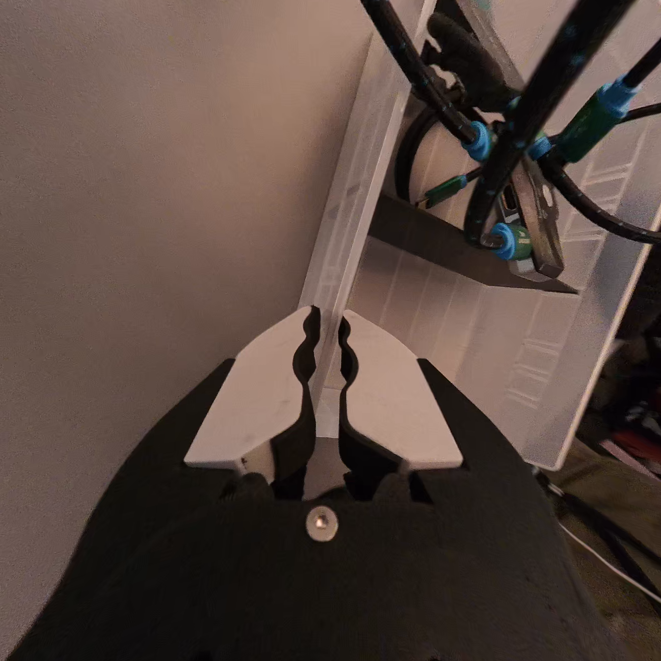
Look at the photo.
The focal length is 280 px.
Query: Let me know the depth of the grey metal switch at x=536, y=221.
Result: ~0.140 meters
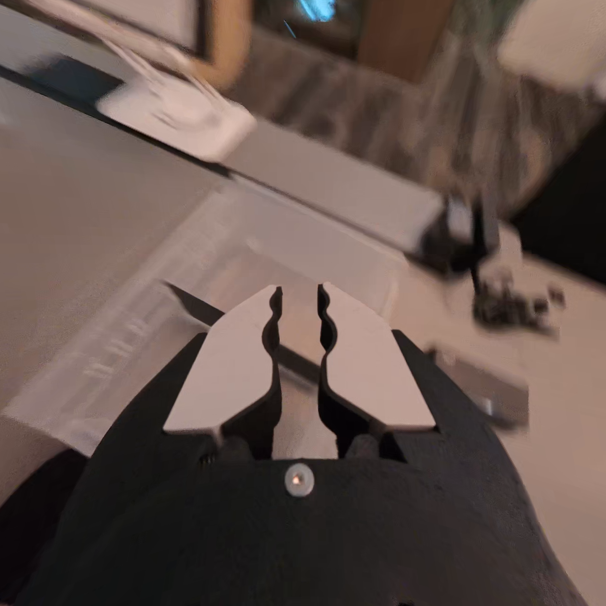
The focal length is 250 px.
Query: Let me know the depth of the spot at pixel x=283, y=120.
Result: ~1.714 meters
